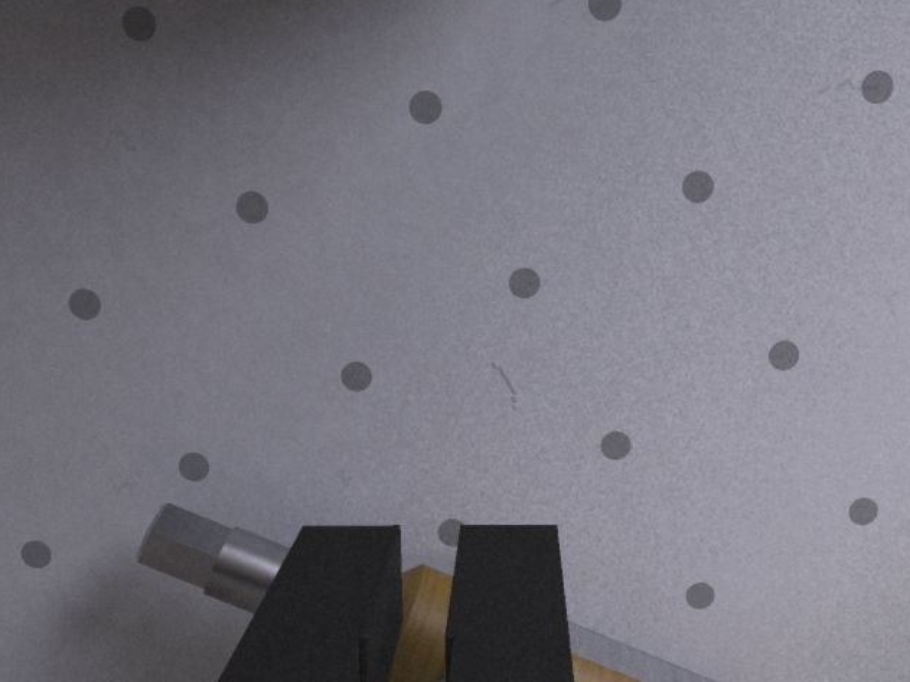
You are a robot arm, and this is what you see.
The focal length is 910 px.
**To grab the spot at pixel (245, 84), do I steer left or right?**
Left.

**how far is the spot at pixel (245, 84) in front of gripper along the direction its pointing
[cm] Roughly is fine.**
3cm.

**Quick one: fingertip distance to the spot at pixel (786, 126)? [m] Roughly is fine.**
0.08m.

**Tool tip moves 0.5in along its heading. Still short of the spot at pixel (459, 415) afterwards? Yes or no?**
Yes.

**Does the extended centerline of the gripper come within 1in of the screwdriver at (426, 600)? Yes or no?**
Yes.

